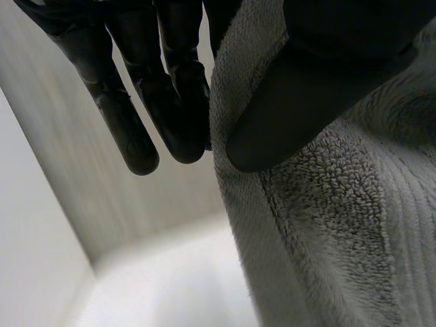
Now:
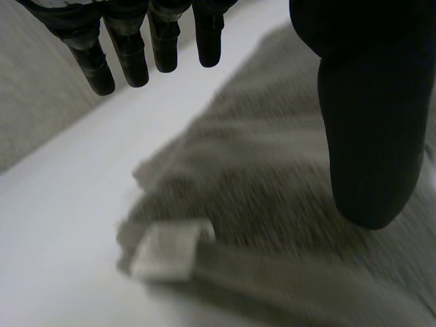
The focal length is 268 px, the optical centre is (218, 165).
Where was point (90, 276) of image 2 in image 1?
out of view
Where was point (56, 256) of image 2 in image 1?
out of view
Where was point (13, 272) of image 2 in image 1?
out of view
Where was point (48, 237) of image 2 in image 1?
out of view
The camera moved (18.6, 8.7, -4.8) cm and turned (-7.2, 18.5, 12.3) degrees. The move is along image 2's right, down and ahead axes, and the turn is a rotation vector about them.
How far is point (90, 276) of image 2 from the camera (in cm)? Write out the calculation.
Same point in image 1: out of view, so can't triangulate
Depth ≈ 30.4 cm
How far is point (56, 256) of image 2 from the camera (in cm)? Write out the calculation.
Same point in image 1: out of view, so can't triangulate
Depth ≈ 33.7 cm
